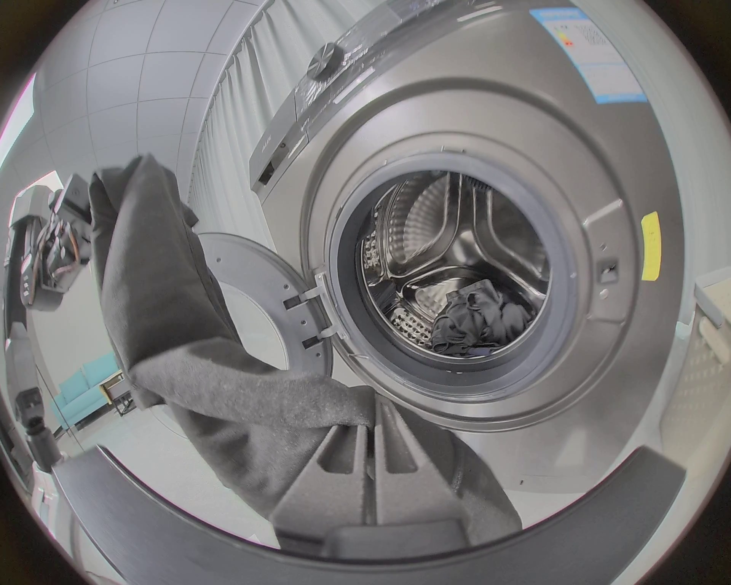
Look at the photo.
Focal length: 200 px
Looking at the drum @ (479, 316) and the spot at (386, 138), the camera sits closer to the spot at (386, 138).
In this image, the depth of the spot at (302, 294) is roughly 33.3 cm.
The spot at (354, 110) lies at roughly 18.3 cm from the camera.
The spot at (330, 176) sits 25.6 cm from the camera.
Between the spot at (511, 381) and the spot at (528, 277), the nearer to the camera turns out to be the spot at (511, 381).
